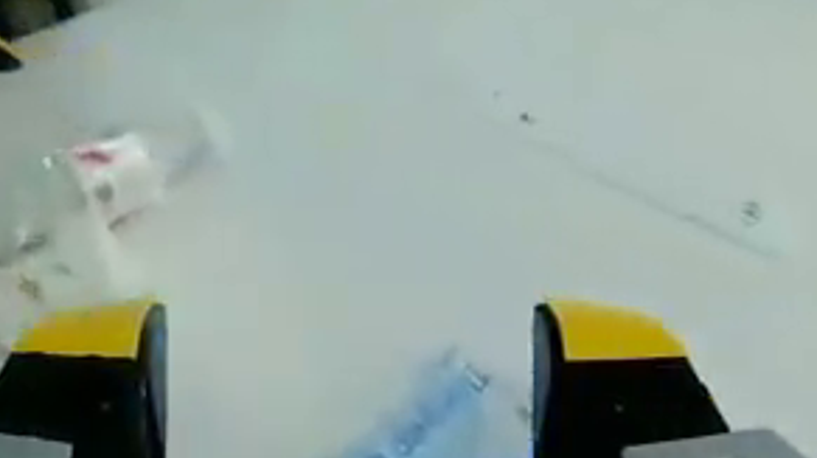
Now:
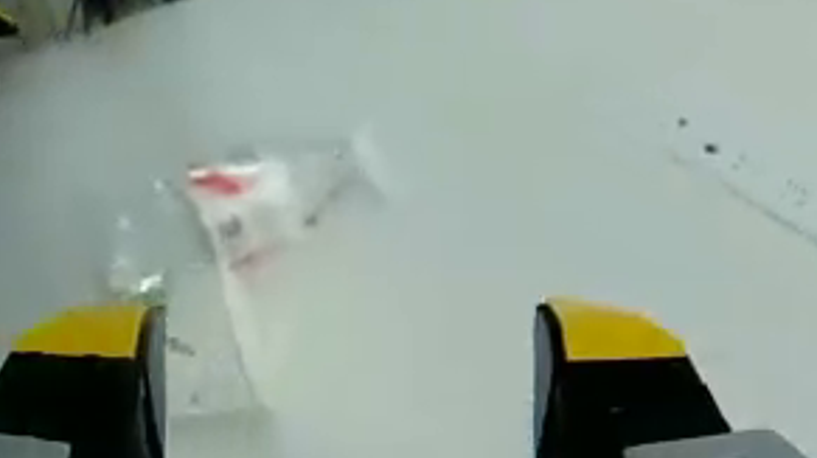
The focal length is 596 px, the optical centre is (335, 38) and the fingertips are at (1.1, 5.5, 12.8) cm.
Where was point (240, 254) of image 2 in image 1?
[124, 234]
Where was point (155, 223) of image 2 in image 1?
[53, 221]
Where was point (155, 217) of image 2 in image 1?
[53, 216]
